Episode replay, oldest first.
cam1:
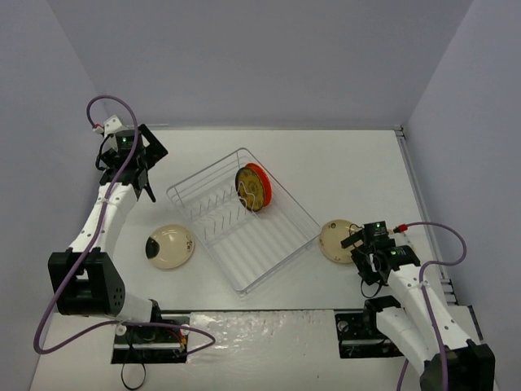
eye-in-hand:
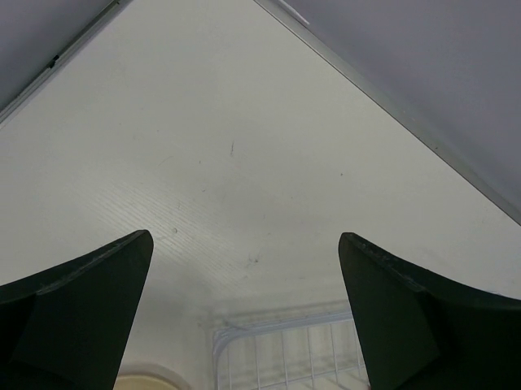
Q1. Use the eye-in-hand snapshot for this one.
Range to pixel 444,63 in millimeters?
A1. 391 millimetres

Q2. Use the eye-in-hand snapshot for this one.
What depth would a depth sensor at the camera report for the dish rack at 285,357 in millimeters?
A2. 351 millimetres

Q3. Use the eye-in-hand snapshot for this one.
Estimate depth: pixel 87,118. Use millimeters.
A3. 332 millimetres

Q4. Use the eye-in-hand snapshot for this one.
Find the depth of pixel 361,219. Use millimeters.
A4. 413 millimetres

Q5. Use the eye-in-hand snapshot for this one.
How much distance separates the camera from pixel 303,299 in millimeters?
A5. 370 millimetres

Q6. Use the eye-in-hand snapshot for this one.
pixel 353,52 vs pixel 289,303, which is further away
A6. pixel 353,52

